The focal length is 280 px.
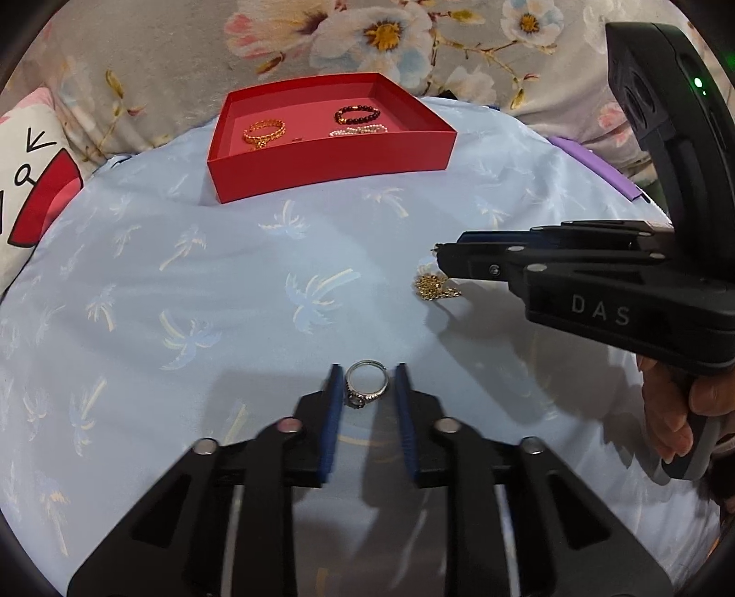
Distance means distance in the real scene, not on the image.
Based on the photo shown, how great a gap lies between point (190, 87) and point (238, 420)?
51.8cm

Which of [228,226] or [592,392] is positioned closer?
[592,392]

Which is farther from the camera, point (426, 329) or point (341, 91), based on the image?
point (341, 91)

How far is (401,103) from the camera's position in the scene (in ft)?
1.06

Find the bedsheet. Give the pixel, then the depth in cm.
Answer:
(231, 294), 16.0 cm

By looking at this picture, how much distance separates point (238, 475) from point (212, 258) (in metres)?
0.16

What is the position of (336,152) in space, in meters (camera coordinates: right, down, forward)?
(-0.028, -0.130, 0.229)

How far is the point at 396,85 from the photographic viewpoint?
314 mm

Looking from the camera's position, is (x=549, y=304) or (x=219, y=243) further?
(x=219, y=243)

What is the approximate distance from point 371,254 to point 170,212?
20.8cm

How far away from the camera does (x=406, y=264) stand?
0.18 metres

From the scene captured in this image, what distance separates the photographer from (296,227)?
205 mm

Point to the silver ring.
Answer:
[366, 384]

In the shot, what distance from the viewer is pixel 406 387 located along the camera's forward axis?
103 millimetres

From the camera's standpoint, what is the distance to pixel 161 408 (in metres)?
0.11

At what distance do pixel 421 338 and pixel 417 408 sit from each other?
60 mm

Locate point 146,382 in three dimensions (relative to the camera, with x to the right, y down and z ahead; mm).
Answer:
(-122, 46, 116)

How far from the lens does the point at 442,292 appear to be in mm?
168

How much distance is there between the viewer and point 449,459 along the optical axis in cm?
6.6
